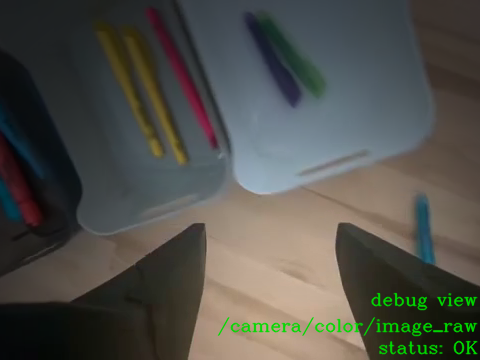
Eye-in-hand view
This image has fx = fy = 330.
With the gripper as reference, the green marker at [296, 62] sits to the right.
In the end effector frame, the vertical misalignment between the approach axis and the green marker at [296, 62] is 54 mm up.
